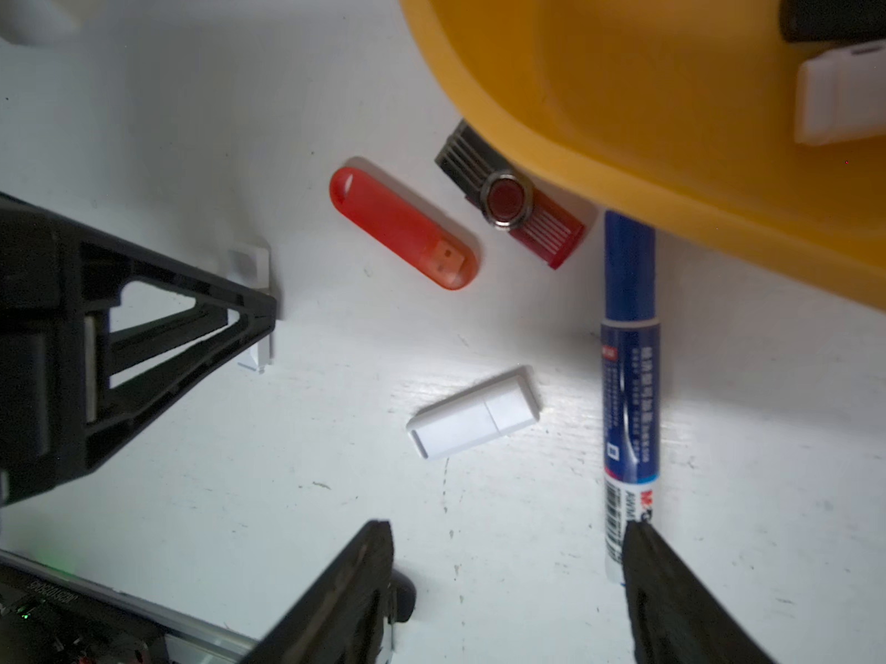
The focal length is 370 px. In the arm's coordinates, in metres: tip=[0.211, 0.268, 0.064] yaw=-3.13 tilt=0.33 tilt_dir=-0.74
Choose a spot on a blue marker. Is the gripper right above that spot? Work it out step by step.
Blue marker: pixel (631, 323)
Spot straight below the gripper: (534, 426)
Error right in the picture ≈ 0.033 m
Error up in the picture ≈ 0.046 m
Picture right, in the arm's axes = (cos(yaw), sin(yaw)) = (cos(-3.13), sin(-3.13)) = (-1.000, -0.012)
Picture up, in the arm's axes = (-sin(yaw), cos(yaw)) = (0.012, -1.000)
Move = error right × picture right + error up × picture up = 0.033 × (-1.000, -0.012) + 0.046 × (0.012, -1.000) = (-0.032, -0.046) m
Goal = tip + move = (0.211, 0.268) + (-0.032, -0.046) = (0.179, 0.222) m
Distance to move = √((-0.032)² + (-0.046)²) = 0.056 m
Lined up (within 0.02 m)? 0.056 ≥ 0.02, so no
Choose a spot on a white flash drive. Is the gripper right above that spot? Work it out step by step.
White flash drive: pixel (853, 102)
Spot straight below the gripper: (534, 426)
Error right in the picture ≈ 0.083 m
Error up in the picture ≈ 0.104 m
Picture right, in the arm's axes = (cos(yaw), sin(yaw)) = (cos(-3.13), sin(-3.13)) = (-1.000, -0.012)
Picture up, in the arm's axes = (-sin(yaw), cos(yaw)) = (0.012, -1.000)
Move = error right × picture right + error up × picture up = 0.083 × (-1.000, -0.012) + 0.104 × (0.012, -1.000) = (-0.082, -0.105) m
Goal = tip + move = (0.211, 0.268) + (-0.082, -0.105) = (0.129, 0.163) m
Distance to move = √((-0.082)² + (-0.105)²) = 0.133 m
Lined up (within 0.02 m)? 0.133 ≥ 0.02, so no
